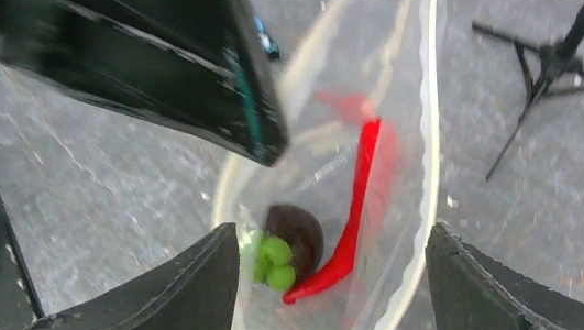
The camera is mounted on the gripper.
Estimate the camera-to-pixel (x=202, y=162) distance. 46.4 cm.
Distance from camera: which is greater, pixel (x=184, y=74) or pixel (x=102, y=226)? Pixel (x=102, y=226).
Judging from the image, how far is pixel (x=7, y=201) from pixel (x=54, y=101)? 11.1 cm.
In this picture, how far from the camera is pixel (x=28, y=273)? 43.0 cm.
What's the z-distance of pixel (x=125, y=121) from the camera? 49.0 cm.
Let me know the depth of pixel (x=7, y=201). 46.1 cm.
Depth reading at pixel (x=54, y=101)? 50.7 cm.
